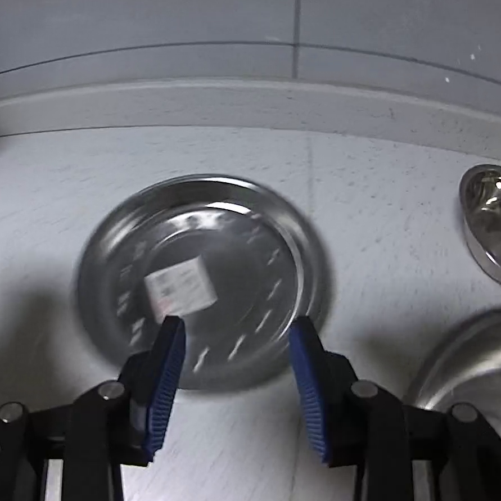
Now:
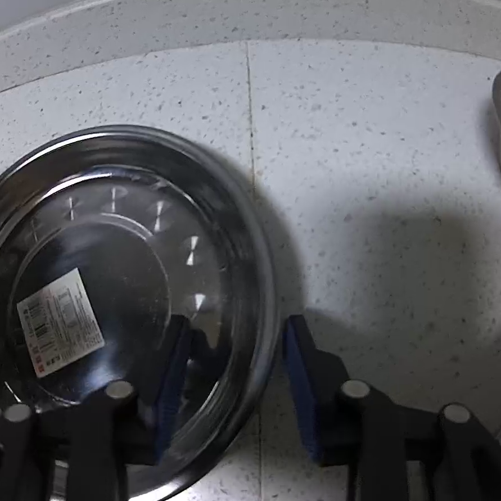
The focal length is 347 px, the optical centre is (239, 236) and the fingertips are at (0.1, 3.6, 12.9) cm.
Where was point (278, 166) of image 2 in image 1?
[324, 216]
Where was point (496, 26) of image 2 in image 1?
[482, 133]
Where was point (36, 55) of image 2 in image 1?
[158, 108]
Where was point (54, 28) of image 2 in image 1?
[177, 93]
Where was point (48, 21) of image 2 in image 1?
[173, 87]
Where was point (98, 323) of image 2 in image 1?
[215, 290]
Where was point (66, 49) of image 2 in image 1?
[182, 111]
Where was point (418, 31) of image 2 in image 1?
[425, 136]
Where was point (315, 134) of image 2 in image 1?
[348, 200]
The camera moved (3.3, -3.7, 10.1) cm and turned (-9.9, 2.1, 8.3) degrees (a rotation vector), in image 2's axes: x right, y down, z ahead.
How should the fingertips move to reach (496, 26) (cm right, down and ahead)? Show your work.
In image 1: (482, 133)
Lens distortion: too large to triangulate
Depth ≈ 16.4 cm
Right of the camera ≈ 18.8 cm
Down from the camera ≈ -15.3 cm
From the fingertips = (right, down, depth) - fingertips = (18.8, -15.3, 16.4) - (0.1, 3.6, 12.9) = (18.7, -18.9, 3.5) cm
Between the fingers? no
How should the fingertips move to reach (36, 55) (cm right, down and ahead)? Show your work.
In image 1: (158, 108)
Lens distortion: too large to triangulate
Depth ≈ 19.8 cm
Right of the camera ≈ -15.0 cm
Down from the camera ≈ -13.3 cm
From the fingertips = (right, down, depth) - fingertips = (-15.0, -13.3, 19.8) - (0.1, 3.6, 12.9) = (-15.1, -16.9, 6.9) cm
Between the fingers? no
